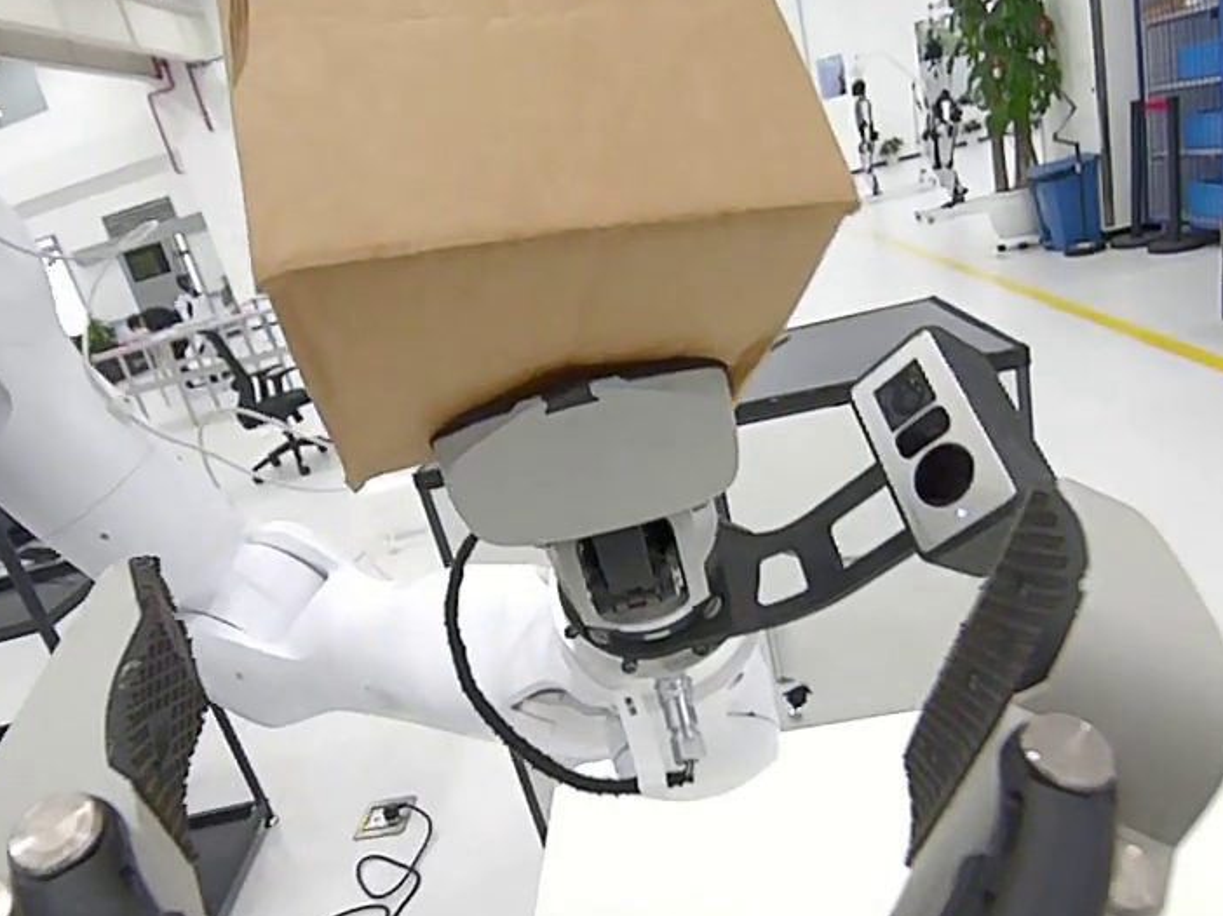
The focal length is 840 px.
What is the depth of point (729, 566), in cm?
28.6
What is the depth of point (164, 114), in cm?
614.0
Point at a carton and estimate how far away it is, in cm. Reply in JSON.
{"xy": [509, 72], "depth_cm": 11.1}
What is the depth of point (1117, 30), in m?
4.05
